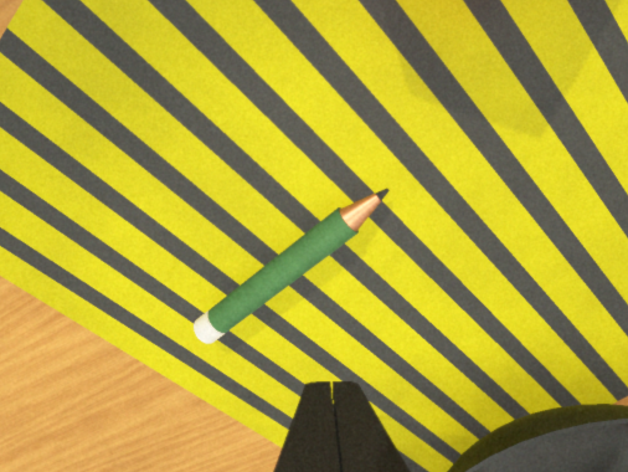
How much up-down offset separates the bowl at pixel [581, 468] from the TCP's approach line in the tool frame?
A) 131 mm down
B) 131 mm up
=> A
How much up-down offset separates the marker from the TCP's approach line in the tool frame? Roughly is fine.
=> 16 mm up.
How much up-down offset separates the spot at pixel [392, 25] from the TCP's approach line in the tool frame?
A) 101 mm down
B) 101 mm up
=> B
How much up-down offset separates the spot at pixel [241, 177] from the TCP's approach line in the tool frame?
A) 50 mm up
B) 50 mm down
=> A
Estimate the distance from the camera to the bowl.
A) 228 mm
B) 490 mm
=> A
